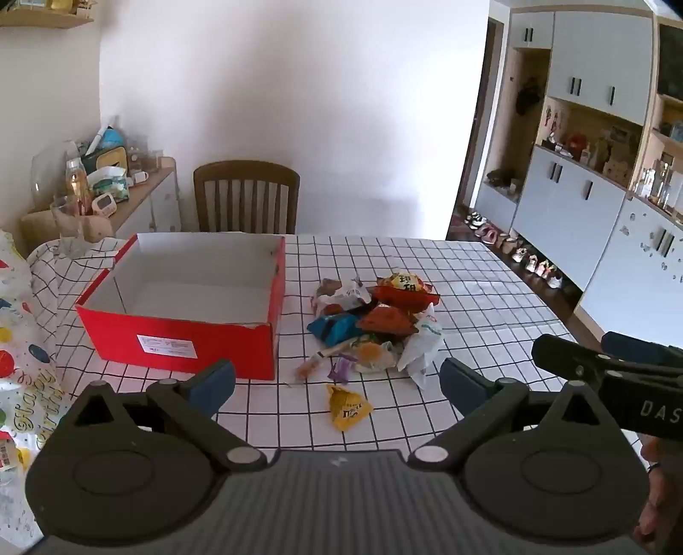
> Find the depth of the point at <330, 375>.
I'd say 0.414m.
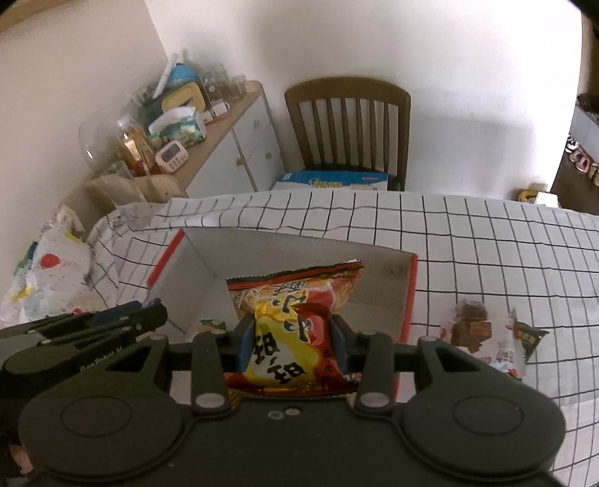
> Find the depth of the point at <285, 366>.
I'd say 0.118m.
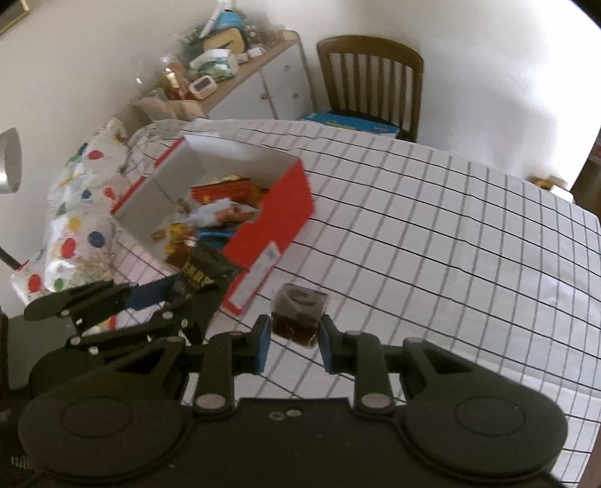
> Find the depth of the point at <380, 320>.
I'd say 0.322m.
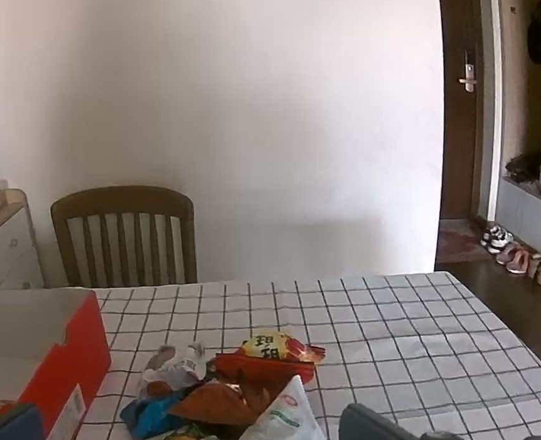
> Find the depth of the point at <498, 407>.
I'd say 0.449m.
